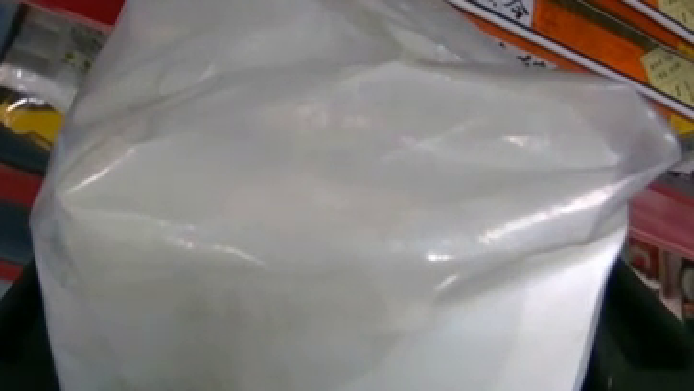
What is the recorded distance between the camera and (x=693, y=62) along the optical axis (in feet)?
1.204

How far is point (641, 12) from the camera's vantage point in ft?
1.152

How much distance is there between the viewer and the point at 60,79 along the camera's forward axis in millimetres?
595

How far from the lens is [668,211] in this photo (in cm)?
41.1

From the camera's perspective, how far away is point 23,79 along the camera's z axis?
582 mm

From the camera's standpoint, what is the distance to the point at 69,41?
612 millimetres

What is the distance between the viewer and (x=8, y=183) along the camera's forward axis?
608mm

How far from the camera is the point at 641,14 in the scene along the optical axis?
13.81 inches
